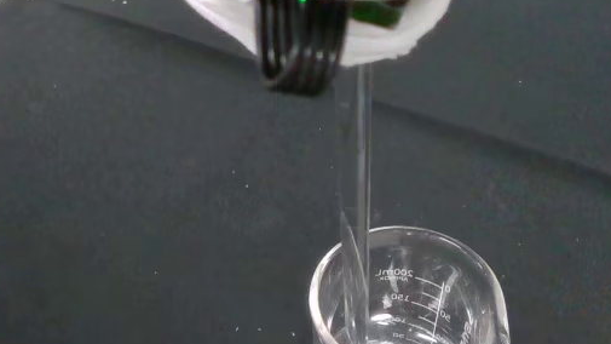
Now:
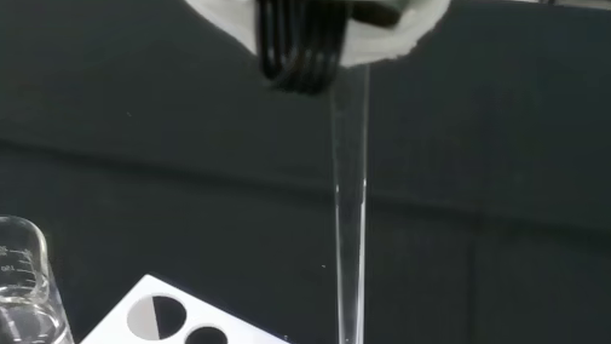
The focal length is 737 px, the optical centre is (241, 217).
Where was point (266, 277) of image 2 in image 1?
out of view
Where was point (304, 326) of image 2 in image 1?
out of view
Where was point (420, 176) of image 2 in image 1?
out of view
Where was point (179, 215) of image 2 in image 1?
[605, 245]
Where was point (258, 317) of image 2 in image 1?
out of view
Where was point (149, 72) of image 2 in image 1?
[547, 26]
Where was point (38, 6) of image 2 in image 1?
out of view
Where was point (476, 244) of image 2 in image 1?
out of view
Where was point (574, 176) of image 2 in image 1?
out of view
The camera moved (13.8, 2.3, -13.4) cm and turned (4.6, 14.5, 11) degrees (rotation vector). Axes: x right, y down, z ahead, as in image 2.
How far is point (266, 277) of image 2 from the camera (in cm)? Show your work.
Same point in image 1: out of view, so can't triangulate
Depth by eye ≈ 51.6 cm
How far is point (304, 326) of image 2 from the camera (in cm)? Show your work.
Same point in image 1: out of view, so can't triangulate
Depth by eye ≈ 48.6 cm
